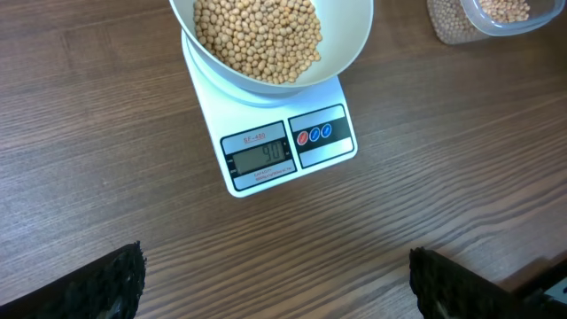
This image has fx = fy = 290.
- Give the depth of the bowl at column 354, row 36 relative to the camera. Measure in cm. Spell it out.
- Twenty-five centimetres.
- Give me the range from the camera to the scale at column 288, row 151. Measure in cm. Spell it out.
- Thirty centimetres.
- To point my fingers straight at the bowl at column 354, row 36, up or down in my image?
- Up.
- Operator question: is the bowl at column 354, row 36 on the right of the gripper?
- Yep.
